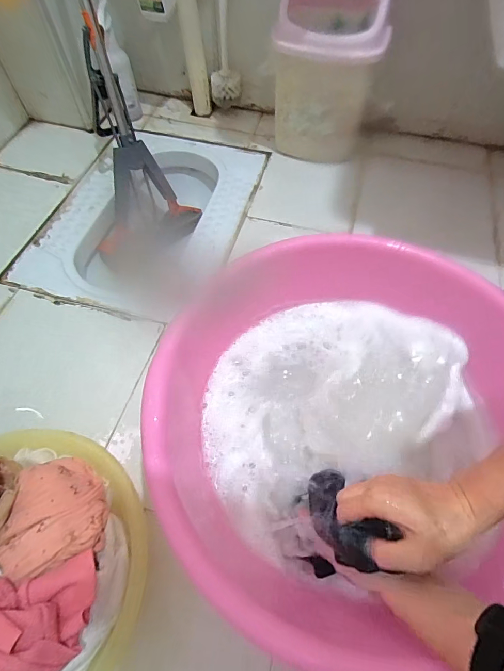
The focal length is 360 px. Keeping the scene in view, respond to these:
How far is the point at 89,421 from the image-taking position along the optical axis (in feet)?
1.922

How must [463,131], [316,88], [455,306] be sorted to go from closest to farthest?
[455,306] < [316,88] < [463,131]

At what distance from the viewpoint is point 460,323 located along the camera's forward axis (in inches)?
21.16

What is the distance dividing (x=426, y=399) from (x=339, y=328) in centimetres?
16.5

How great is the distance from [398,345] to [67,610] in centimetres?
50.8

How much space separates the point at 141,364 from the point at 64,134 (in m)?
0.675

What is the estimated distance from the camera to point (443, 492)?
327 mm

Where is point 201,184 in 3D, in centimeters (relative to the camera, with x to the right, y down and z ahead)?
(-14.4, -43.4, 102.8)

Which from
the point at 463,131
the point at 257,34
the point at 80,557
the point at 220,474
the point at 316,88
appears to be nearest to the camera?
the point at 80,557

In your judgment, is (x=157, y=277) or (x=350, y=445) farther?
(x=157, y=277)

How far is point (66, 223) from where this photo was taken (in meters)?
0.778

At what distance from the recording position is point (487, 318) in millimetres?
510

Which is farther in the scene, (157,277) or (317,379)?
(157,277)

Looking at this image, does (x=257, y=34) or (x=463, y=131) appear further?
(x=257, y=34)

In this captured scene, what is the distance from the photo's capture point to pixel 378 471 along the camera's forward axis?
497 mm

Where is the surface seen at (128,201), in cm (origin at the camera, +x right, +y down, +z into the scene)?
(-29.0, -31.7, 84.6)

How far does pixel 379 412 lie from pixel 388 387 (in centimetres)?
3.9

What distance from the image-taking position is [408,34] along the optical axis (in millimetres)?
649

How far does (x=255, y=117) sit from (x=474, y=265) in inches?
27.59

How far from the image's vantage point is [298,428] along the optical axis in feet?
1.705

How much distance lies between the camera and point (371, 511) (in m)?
0.328

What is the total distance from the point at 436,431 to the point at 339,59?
0.691m

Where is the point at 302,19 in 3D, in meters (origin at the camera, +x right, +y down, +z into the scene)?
(0.107, -0.662, 0.732)
